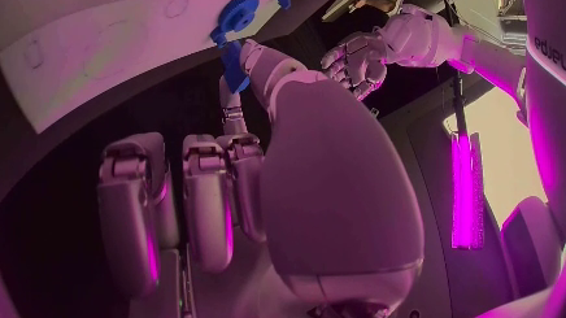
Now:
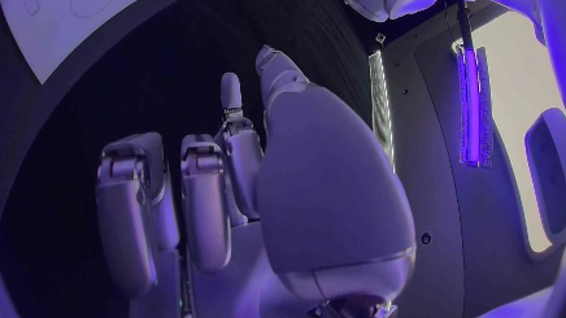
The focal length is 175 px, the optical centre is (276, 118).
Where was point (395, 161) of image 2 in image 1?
hidden
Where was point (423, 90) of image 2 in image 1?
[415, 166]
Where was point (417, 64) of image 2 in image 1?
[409, 140]
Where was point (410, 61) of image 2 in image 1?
[403, 138]
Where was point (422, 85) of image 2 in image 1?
[414, 161]
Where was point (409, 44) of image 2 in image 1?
[402, 121]
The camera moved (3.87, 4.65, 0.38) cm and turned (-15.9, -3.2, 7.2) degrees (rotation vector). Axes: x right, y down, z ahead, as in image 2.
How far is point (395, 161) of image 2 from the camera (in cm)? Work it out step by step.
Match in image 1: hidden, so can't triangulate
Depth: about 134.7 cm
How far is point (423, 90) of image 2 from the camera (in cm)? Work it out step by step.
Match in image 1: (415, 166)
Lens distortion: too large to triangulate
Depth: about 147.1 cm
